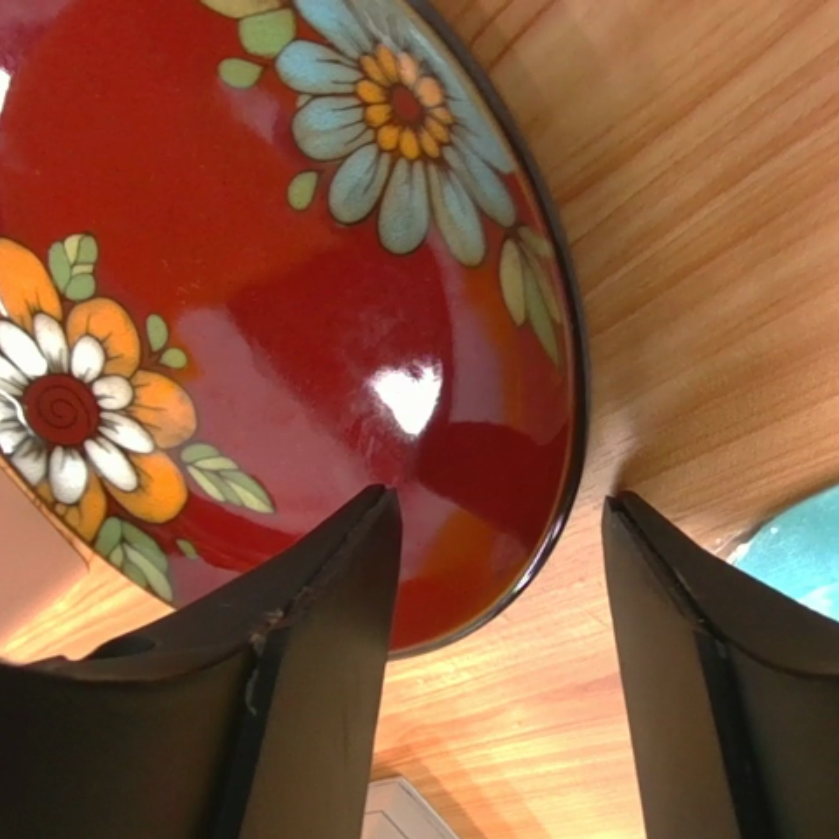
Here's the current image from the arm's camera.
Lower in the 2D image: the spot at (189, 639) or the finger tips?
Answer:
the spot at (189, 639)
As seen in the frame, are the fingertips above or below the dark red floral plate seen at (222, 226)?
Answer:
below
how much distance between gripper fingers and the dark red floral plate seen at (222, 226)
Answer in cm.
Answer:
7.6
